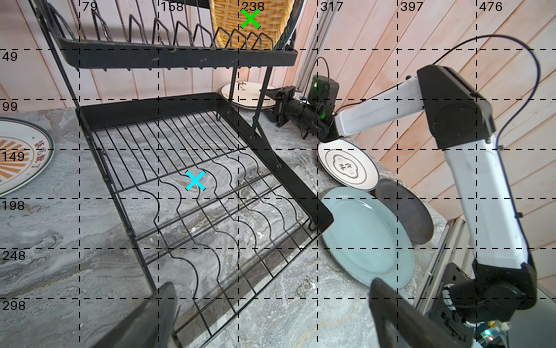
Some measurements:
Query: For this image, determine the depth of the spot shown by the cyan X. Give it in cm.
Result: ~38 cm
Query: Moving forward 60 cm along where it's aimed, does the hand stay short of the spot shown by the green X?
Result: no
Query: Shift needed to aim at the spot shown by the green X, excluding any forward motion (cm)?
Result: 3 cm to the left / 16 cm up
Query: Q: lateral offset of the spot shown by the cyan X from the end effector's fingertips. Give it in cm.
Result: 15 cm to the left
